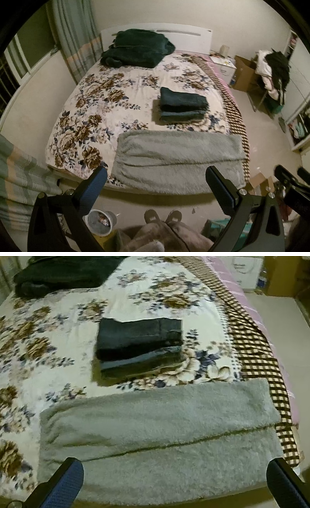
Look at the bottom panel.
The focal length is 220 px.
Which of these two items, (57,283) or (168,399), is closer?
(168,399)

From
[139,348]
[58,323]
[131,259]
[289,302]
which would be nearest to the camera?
[139,348]

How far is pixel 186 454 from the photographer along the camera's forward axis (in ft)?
1.933

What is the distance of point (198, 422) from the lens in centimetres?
62.3

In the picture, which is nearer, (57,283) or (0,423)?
(0,423)

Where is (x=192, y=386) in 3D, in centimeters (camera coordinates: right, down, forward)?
(11.9, 1.4, 68.9)

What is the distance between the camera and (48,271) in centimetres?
114.6

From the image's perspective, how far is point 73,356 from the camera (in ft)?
2.819

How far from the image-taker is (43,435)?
66.8 centimetres

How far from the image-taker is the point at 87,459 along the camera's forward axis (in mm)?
605

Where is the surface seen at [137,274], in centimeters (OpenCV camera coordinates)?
(-12.7, -67.5, 124.7)

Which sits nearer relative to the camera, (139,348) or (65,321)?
(139,348)

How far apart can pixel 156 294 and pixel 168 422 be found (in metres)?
0.738

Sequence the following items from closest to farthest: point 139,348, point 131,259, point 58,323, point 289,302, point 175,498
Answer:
point 175,498 → point 139,348 → point 58,323 → point 131,259 → point 289,302

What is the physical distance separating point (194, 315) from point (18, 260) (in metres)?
1.776

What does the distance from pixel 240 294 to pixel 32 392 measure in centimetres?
113.7

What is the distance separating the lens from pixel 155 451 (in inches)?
23.67

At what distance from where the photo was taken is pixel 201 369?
757 mm

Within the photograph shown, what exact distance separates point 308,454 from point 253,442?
79.8cm

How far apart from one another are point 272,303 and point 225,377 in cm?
162.2

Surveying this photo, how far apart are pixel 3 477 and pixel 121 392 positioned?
552mm

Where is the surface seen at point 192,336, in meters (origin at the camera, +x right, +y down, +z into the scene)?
(0.151, -0.186, 0.861)

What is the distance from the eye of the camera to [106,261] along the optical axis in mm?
1256
